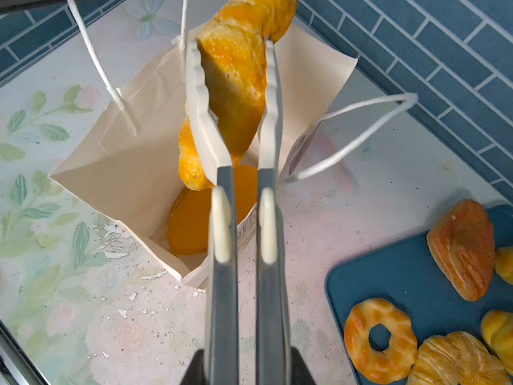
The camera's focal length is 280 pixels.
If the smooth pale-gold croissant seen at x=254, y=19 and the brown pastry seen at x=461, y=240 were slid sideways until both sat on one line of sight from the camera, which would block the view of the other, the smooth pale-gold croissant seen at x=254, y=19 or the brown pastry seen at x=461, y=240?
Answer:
the smooth pale-gold croissant
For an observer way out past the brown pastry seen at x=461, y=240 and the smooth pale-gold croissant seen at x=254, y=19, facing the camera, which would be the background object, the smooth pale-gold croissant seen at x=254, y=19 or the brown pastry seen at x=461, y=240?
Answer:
the smooth pale-gold croissant
